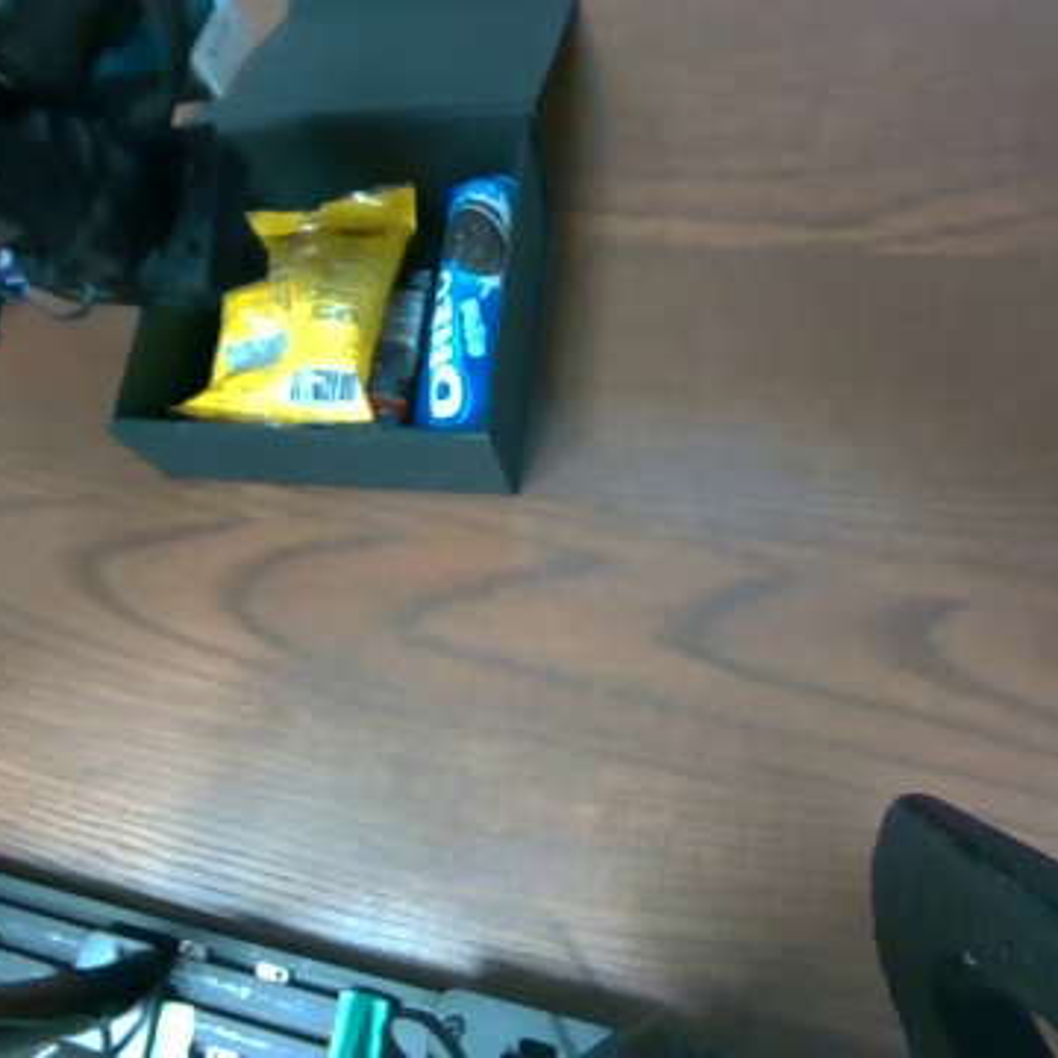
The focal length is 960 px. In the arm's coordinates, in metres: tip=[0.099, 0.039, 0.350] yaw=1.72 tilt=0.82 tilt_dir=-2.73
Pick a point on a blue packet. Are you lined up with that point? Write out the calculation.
Blue packet: pixel (474, 260)
Going straight down, the gripper lands at: (620, 882)
Gap right in the picture: about -0.049 m
Gap up in the picture: about 0.301 m
Picture right, in the arm's axes = (cos(yaw), sin(yaw)) = (cos(1.72), sin(1.72)) = (-0.149, 0.989)
Picture up, in the arm's axes = (-sin(yaw), cos(yaw)) = (-0.989, -0.149)
Move = gap right * picture right + gap up * picture up = -0.049 * (-0.149, 0.989) + 0.301 * (-0.989, -0.149) = (-0.290, -0.093) m
New position = tip + move = (0.099, 0.039) + (-0.290, -0.093) = (-0.191, -0.054) m
Distance to move = sqrt((-0.290)^2 + (-0.093)^2) = 0.305 m
Lined up (within 0.02 m)? 0.305 >= 0.02, so no
